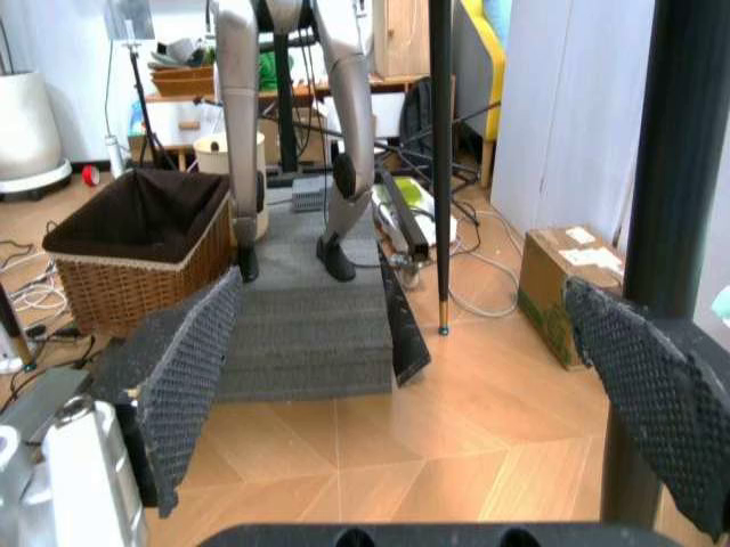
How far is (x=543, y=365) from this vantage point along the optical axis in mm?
1067

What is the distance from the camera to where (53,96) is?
2333mm

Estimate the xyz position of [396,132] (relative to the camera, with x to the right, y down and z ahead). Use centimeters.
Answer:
(22.8, -68.3, 238.1)

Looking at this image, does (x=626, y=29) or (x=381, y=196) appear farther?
(x=381, y=196)

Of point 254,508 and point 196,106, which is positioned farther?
point 196,106

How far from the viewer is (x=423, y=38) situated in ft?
7.079

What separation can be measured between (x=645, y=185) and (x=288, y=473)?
2.588 ft

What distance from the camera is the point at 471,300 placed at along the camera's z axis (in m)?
1.316

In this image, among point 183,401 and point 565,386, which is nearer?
point 183,401

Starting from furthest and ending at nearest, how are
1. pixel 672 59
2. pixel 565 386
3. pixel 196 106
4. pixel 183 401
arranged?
pixel 196 106
pixel 565 386
pixel 672 59
pixel 183 401

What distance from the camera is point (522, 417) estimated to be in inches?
36.54

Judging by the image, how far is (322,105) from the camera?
2.170 metres

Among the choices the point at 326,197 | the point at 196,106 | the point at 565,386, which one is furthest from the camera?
the point at 196,106

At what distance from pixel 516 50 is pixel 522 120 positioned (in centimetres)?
23.6

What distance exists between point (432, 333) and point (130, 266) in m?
0.866

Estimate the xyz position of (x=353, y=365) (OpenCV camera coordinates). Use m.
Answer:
(-0.022, 0.184, 0.981)

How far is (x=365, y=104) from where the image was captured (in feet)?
3.145

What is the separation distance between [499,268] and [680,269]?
1231mm

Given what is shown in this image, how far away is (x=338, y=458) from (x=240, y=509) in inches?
8.94

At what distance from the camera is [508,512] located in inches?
29.69

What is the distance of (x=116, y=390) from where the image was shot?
6.9 cm

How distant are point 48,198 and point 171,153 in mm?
737

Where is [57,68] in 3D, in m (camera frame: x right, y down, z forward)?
(-1.909, -0.961, 2.283)
